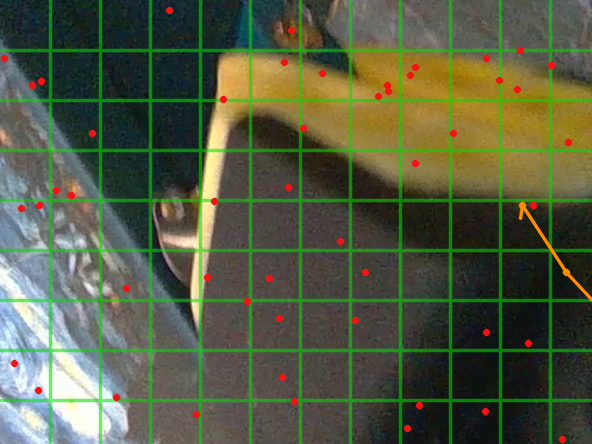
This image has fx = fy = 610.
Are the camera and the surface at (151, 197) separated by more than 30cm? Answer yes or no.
No

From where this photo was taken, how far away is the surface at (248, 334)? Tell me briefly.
About 6.4cm from the camera.

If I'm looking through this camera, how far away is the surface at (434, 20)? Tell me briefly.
13.3cm or so.

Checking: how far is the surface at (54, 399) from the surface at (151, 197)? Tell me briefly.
It comes to 7.8cm.

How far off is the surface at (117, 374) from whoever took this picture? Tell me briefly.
Estimated at 13.4cm.

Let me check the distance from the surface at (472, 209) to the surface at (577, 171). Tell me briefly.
Roughly 1.0cm in a straight line.

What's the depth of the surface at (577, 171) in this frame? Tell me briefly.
I'd say 4.6cm.

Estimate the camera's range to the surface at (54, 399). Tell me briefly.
It's roughly 15.9cm from the lens.

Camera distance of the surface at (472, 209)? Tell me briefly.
Depth: 4.3cm.

